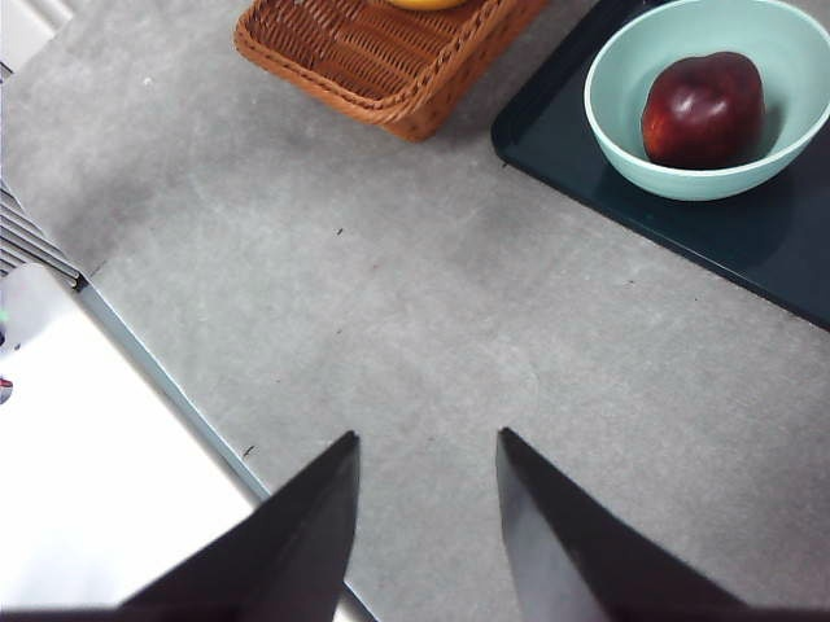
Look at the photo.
What forward advance puts the fingertips level with the dark rectangular tray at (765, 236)? -> Roughly 203 millimetres
For a straight-on approach to the brown woven wicker basket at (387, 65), what lateral and vertical repositioning does the gripper need first? -> Left 29 millimetres; up 84 millimetres
is the teal bowl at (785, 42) left of the jaws -> No
Is the teal bowl beyond where the jaws end up after a 410 millimetres advance along their pointing direction? -> No
From the gripper's perspective, how far above or below its aim is the teal bowl? -> Up 92 millimetres
